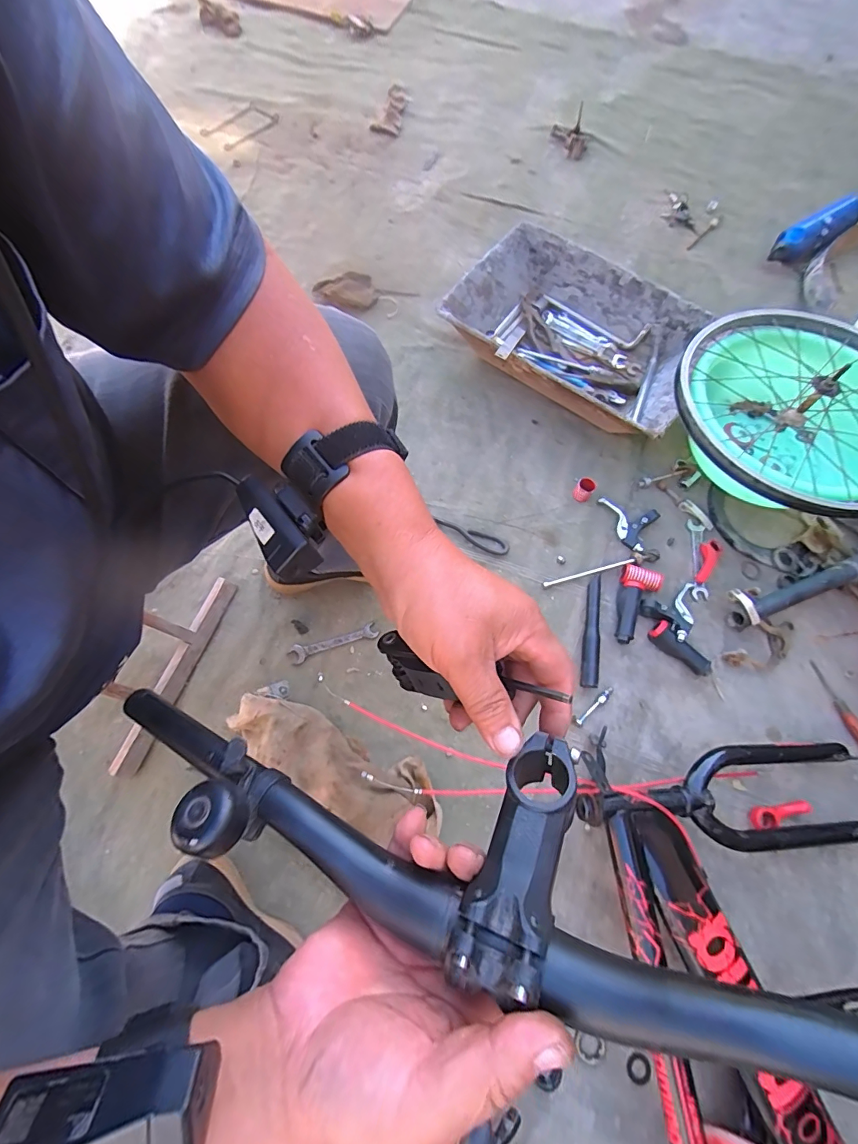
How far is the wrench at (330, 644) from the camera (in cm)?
74.3
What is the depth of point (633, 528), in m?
0.784
